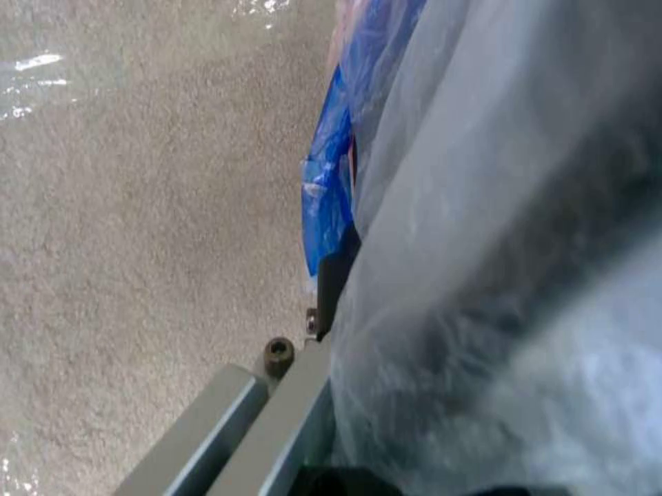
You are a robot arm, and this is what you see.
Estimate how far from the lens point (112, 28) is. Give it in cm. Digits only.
27.3
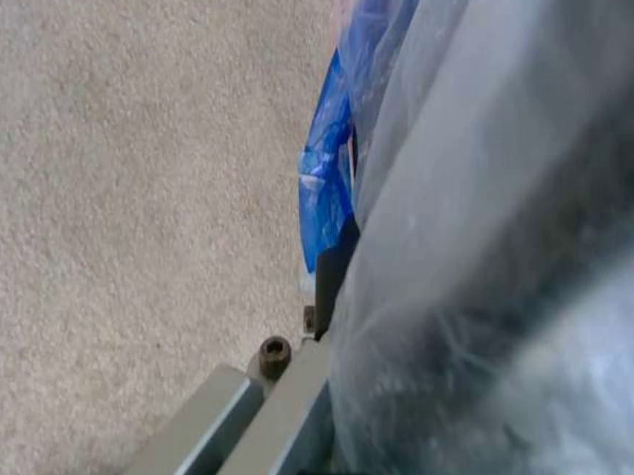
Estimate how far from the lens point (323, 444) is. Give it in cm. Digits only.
8.2
